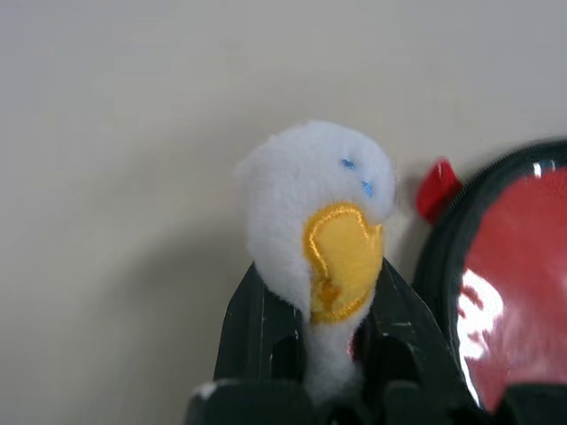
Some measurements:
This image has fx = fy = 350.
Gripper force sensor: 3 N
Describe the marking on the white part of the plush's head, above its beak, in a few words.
Two small blue stitched marks
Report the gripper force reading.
3 N
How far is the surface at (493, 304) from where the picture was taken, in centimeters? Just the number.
12.9
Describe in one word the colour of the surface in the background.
Beige
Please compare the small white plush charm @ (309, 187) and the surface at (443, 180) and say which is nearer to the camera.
small white plush charm @ (309, 187)
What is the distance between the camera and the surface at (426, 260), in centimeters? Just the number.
13.9
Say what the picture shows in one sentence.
A white plush bird's head with a yellow-orange beak is by the black gripper, with a shiny red object with a black rim to the right, against a plain pale surface.
